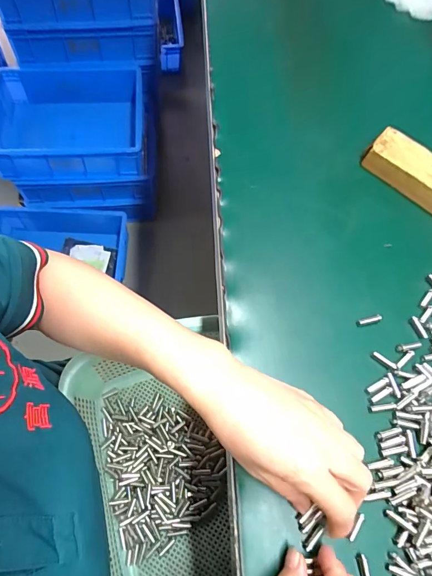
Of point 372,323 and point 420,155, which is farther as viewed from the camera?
point 420,155

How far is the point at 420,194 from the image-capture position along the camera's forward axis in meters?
0.417

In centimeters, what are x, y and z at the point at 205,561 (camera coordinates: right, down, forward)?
(-1.2, 28.6, 36.3)

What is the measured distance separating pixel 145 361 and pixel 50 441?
85 mm

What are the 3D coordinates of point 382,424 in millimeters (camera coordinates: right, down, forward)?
(133, 116, 319)

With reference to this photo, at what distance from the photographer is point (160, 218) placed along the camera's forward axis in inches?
47.81

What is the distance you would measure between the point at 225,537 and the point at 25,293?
1.043 feet

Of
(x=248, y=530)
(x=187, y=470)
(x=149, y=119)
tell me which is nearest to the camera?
(x=248, y=530)

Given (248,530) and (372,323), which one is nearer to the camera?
(248,530)

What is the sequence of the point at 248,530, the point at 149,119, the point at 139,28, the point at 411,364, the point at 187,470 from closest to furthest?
the point at 248,530, the point at 411,364, the point at 187,470, the point at 139,28, the point at 149,119

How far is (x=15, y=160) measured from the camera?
3.134ft

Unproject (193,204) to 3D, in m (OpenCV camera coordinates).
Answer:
(-0.082, -0.241, 1.173)

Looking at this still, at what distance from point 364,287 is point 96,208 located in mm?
955

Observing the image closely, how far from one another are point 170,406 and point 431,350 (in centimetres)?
27.0

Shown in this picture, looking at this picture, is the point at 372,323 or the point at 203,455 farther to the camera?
the point at 203,455

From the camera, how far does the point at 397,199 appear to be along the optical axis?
427mm

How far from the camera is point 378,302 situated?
0.369m

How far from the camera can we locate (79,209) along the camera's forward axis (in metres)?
1.118

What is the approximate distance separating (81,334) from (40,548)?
0.517 feet

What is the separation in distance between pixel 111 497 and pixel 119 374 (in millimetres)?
137

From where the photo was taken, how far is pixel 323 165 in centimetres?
43.6

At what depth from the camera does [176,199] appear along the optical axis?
1.182 metres

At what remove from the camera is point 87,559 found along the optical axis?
0.661 feet
